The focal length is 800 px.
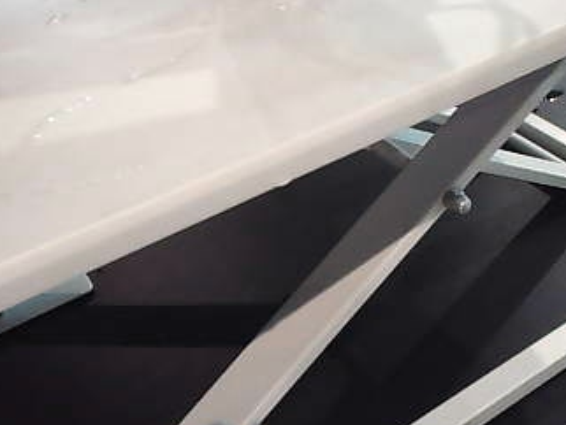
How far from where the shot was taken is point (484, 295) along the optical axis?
2.136ft

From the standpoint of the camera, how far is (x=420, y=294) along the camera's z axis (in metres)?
0.659

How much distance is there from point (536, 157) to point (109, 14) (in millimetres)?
509

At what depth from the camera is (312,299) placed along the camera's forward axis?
49.5cm

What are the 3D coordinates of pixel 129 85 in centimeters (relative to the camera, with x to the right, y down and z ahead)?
(-6.1, -5.0, 31.4)

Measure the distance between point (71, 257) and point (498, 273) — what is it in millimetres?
491

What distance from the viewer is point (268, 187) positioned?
27.5 centimetres

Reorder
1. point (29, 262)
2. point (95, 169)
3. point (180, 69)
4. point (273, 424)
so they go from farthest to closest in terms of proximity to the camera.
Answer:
point (273, 424) → point (180, 69) → point (95, 169) → point (29, 262)

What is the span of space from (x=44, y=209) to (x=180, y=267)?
46.0 cm

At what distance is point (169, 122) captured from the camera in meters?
0.291

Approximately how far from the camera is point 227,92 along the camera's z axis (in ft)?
0.998

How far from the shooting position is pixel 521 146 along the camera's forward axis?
2.519 feet

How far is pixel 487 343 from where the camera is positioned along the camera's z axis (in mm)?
613

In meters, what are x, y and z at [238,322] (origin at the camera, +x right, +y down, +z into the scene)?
(-0.036, 0.088, 0.656)

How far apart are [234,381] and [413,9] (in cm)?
26.2

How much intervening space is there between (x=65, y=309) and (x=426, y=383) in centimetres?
30.3

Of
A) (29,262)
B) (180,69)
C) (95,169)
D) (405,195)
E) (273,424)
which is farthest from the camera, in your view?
(273,424)

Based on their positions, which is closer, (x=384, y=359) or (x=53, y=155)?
(x=53, y=155)

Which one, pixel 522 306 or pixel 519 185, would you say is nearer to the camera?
pixel 522 306

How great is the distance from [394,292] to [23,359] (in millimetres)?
299

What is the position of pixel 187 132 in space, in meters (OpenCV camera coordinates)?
(-0.034, -0.029, 0.285)

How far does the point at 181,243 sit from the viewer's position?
2.423 ft
